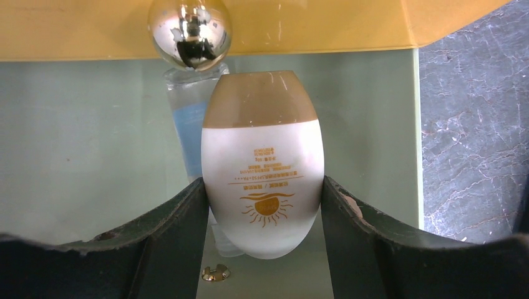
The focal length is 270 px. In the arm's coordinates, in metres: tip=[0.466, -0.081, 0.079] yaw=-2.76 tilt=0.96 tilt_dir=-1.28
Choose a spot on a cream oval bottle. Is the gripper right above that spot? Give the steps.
Cream oval bottle: at (261, 133)
Where the gripper would land: (265, 183)
Offset right in the picture: about -0.006 m
Offset up in the picture: about 0.023 m
Picture right, in the arm's axes = (cos(yaw), sin(yaw)) = (cos(-2.76), sin(-2.76)) = (-0.928, -0.372)
Picture up, in the arm's axes = (-sin(yaw), cos(yaw)) = (0.372, -0.928)
Move = offset right * picture right + offset up * picture up = -0.006 * (-0.928, -0.372) + 0.023 * (0.372, -0.928) = (0.014, -0.019) m
Target = tip + move = (0.466, -0.081) + (0.014, -0.019) = (0.480, -0.100) m
Length of the move = sqrt(0.014^2 + (-0.019)^2) = 0.024 m
Lined up (within 0.02 m)? 0.024 >= 0.02, so no
